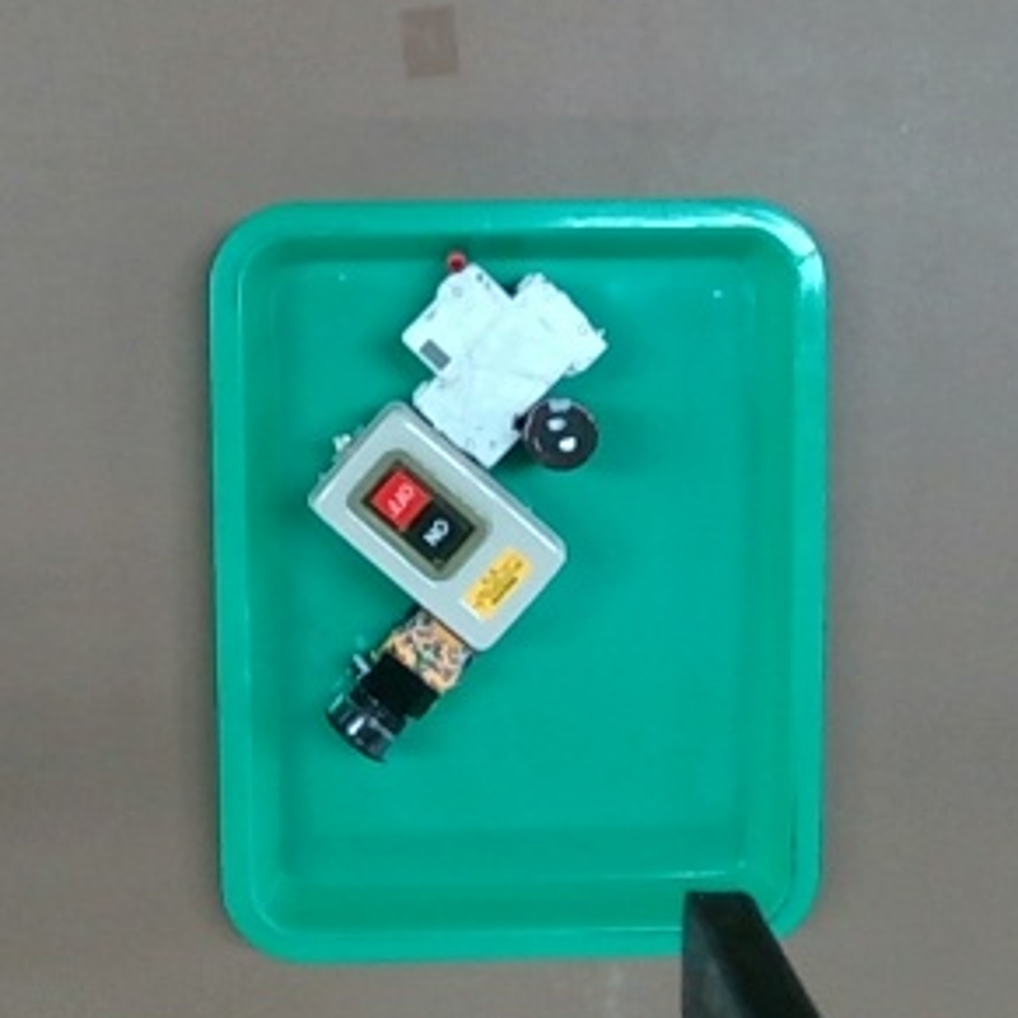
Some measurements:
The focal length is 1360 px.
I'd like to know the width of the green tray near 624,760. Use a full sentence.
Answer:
The breadth of the green tray near 624,760 is about 0.262 metres.
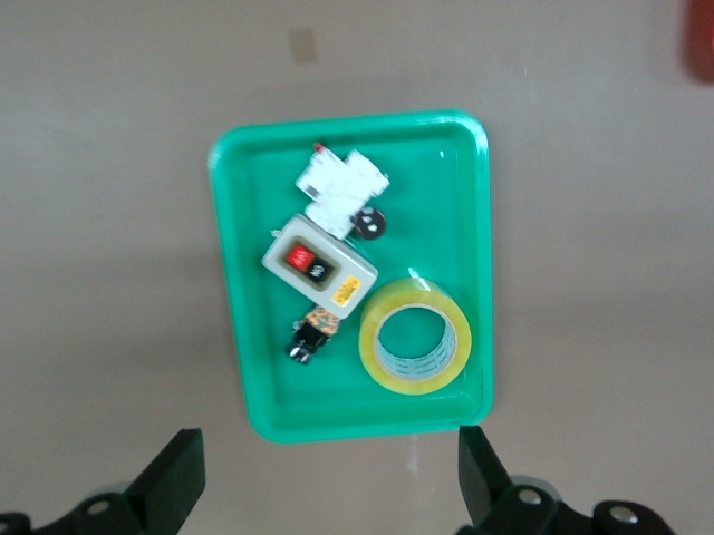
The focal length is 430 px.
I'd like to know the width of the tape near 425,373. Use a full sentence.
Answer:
The breadth of the tape near 425,373 is about 0.111 metres.
